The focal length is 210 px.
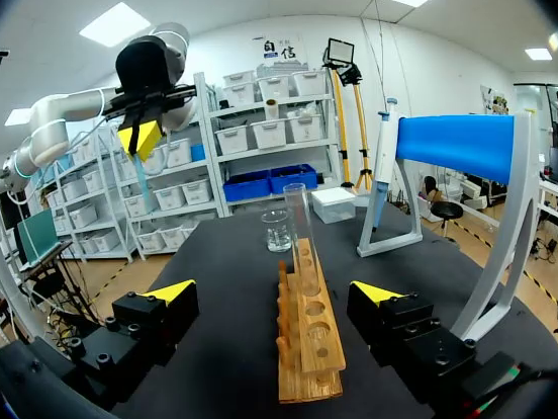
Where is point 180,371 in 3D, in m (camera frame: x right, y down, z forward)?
(-0.133, 0.221, 0.204)

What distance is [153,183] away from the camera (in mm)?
2357

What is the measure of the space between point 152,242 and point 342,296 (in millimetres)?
2302

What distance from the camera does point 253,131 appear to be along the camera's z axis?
73.14 inches

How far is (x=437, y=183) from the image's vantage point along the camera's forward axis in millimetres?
2280

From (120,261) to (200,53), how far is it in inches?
110.79

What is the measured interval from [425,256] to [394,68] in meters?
2.820

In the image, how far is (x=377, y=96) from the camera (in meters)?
2.148

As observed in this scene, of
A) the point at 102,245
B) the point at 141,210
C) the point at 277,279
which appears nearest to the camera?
the point at 277,279

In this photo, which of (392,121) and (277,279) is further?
(277,279)

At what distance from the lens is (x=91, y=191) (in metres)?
1.835

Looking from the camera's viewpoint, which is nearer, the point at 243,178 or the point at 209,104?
the point at 209,104

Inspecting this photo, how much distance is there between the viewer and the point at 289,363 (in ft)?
0.658

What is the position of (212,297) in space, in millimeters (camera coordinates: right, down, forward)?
(-125, 166, 367)

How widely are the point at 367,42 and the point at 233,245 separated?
288.4 cm

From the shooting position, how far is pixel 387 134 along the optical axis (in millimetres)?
296

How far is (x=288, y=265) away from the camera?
1.431ft

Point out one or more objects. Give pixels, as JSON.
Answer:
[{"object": "beaker", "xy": [275, 232]}]
